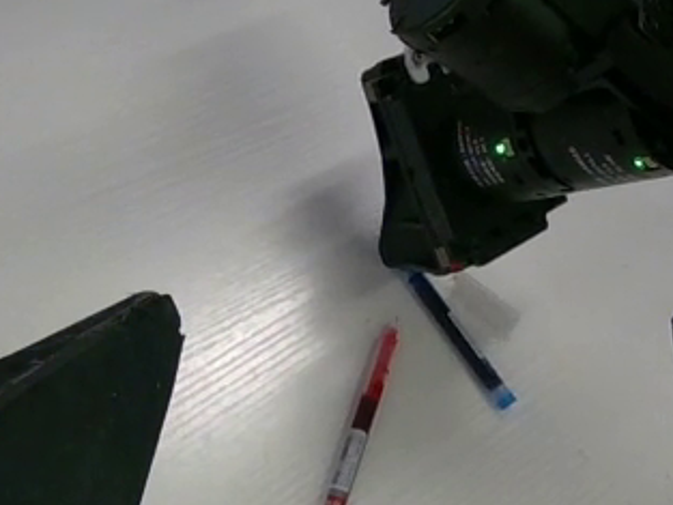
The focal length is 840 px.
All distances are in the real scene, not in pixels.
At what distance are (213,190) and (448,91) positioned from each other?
6.24 inches

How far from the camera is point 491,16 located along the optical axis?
25.1 centimetres

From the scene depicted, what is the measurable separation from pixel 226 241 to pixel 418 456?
14.7 centimetres

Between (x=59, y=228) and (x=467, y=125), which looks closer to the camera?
(x=467, y=125)

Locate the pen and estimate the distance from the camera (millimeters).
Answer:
(465, 342), 438 millimeters

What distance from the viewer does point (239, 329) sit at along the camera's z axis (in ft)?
1.405

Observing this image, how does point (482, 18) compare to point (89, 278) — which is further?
point (89, 278)

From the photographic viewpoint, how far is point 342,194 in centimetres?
47.3

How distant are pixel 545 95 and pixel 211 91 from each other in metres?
0.265

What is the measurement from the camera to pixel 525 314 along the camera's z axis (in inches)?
17.93

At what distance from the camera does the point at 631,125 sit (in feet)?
0.885

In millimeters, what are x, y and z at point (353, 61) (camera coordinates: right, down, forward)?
(11, -118, 518)

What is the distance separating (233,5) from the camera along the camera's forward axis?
0.523m

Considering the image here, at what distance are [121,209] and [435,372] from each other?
0.594ft

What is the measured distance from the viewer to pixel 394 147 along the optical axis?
370 mm

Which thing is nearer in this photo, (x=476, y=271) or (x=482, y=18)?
(x=482, y=18)

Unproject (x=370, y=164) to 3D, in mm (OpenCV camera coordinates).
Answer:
(21, -51, 485)

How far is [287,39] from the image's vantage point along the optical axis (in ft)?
1.698
